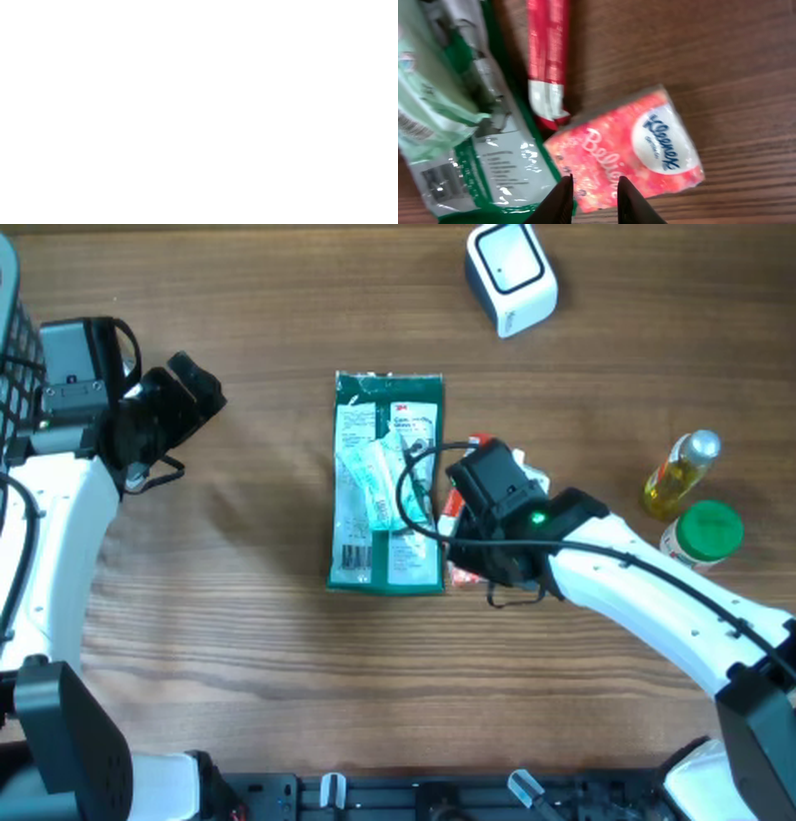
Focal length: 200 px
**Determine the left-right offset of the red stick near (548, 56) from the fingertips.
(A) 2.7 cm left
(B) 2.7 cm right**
(A)

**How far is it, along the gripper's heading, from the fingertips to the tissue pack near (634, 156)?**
1.3 cm

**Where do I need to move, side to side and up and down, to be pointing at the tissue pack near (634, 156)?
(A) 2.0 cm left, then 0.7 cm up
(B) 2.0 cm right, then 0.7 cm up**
(B)

